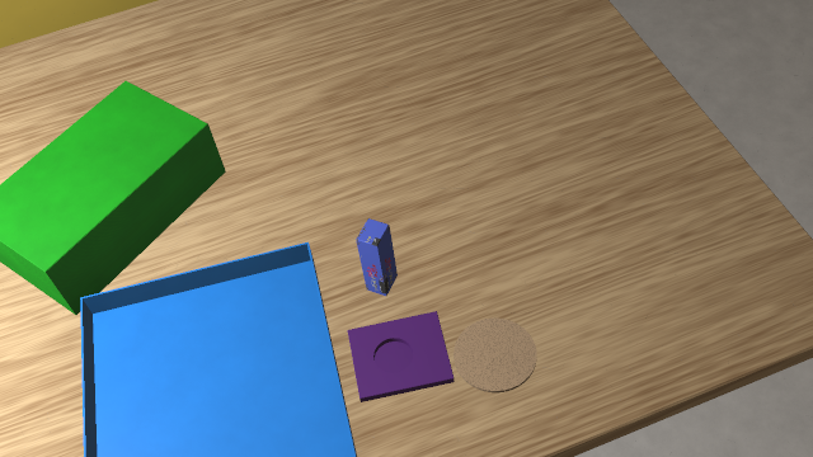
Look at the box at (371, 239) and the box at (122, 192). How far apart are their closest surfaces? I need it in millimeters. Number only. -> 256
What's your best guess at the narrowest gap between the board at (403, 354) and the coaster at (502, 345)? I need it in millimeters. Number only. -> 5
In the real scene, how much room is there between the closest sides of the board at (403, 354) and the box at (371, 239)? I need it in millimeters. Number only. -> 38
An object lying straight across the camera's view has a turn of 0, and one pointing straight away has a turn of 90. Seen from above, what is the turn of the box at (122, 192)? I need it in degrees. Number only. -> 54
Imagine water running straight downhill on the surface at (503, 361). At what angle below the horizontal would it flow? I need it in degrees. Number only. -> 0
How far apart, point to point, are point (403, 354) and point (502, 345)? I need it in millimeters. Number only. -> 106
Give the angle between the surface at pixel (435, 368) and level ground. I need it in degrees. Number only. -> 0
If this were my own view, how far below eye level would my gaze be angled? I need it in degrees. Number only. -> 53
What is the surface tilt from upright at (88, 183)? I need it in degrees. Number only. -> 90
